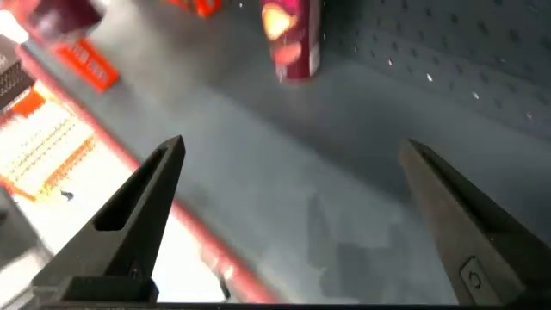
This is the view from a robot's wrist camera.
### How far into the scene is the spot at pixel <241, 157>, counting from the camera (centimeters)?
34.6 centimeters from the camera.

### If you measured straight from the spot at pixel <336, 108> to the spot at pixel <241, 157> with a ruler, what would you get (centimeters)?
That's roughly 13.5 centimeters.

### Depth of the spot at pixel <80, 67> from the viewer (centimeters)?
39.0 centimeters, roughly.

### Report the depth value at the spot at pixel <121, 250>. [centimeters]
That's 7.1 centimeters.

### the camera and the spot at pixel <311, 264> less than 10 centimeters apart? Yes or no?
no

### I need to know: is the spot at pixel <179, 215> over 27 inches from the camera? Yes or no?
no

